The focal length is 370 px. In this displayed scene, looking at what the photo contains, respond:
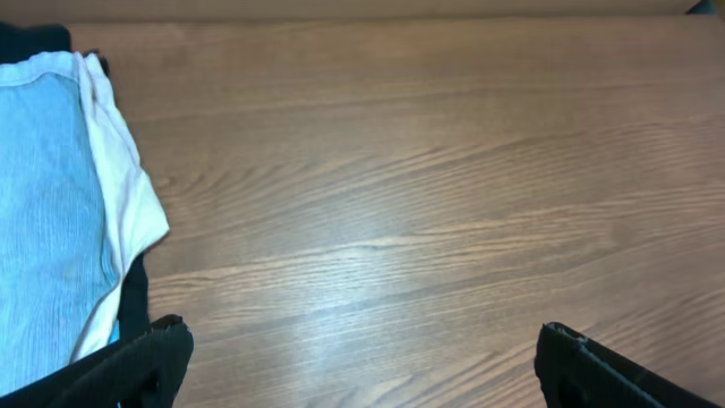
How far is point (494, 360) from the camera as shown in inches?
17.37

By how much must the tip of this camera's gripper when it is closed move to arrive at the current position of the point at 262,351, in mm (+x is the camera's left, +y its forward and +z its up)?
(109, 303, -126)

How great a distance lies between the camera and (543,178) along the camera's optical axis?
1.828 feet

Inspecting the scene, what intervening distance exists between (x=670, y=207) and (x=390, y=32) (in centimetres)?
53.4

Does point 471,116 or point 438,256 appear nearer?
point 438,256

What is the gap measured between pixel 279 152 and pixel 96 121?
8.14 inches

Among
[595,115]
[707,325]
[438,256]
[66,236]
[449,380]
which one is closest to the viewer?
[66,236]

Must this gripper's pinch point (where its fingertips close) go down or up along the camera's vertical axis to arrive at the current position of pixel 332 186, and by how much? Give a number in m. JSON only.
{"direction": "up", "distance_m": 0.058}

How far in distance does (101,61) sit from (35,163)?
0.592 ft

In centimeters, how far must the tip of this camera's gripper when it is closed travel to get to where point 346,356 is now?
34.6

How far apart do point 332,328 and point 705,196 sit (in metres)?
0.650

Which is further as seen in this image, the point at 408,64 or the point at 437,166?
the point at 408,64

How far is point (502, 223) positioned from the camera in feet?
1.686

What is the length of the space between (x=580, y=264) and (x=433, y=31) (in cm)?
44.1

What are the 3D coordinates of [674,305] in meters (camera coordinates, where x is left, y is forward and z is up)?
(-0.441, 0.516, -0.143)

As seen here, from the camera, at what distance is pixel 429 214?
1.635ft

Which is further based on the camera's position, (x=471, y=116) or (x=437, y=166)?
(x=471, y=116)

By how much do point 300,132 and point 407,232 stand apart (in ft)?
0.658

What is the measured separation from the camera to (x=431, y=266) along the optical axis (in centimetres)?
47.1

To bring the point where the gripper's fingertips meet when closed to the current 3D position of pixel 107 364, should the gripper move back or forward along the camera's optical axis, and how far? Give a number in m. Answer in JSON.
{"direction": "back", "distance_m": 0.029}

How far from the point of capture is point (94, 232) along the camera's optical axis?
14.03 inches

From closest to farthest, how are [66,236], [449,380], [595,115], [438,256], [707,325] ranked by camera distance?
[66,236], [449,380], [438,256], [707,325], [595,115]

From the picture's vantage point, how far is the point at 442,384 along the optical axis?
0.420m

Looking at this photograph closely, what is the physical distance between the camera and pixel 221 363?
0.386 meters

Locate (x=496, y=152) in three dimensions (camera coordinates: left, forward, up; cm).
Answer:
(-20.2, 55.8, 8.0)

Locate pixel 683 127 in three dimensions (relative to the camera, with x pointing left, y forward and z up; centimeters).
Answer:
(-58.0, 66.0, 14.0)

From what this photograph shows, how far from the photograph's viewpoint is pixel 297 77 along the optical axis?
1.776 feet
